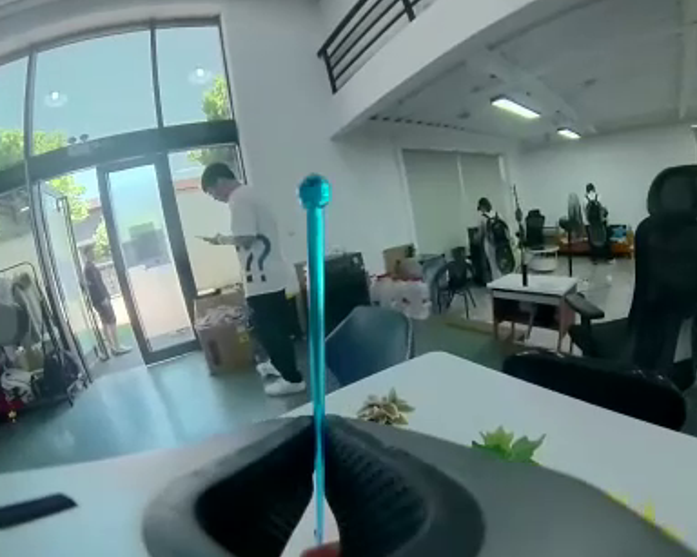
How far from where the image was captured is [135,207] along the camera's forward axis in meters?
2.427

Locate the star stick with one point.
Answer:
[316,352]

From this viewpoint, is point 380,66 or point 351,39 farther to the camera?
point 351,39

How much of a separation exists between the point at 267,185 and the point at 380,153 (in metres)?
1.652

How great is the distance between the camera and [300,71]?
295.6cm

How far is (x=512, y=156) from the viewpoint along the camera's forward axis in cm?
492.9

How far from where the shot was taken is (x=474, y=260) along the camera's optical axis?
4.311 meters

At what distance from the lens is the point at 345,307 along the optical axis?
2.659 meters

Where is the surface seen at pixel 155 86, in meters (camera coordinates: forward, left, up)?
(2.332, 2.170, 2.254)

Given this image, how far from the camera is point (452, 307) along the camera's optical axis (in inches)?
135.97

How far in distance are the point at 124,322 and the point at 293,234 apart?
2.380m

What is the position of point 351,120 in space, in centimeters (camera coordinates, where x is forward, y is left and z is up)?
(283.3, -5.4, 176.4)

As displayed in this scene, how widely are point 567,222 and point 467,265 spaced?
1416 millimetres

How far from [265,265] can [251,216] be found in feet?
1.041

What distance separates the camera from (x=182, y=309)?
9.043 ft

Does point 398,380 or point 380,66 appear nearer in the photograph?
point 398,380

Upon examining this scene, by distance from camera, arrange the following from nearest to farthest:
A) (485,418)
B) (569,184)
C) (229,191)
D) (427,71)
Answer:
(485,418)
(229,191)
(427,71)
(569,184)

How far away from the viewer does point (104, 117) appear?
2.122m
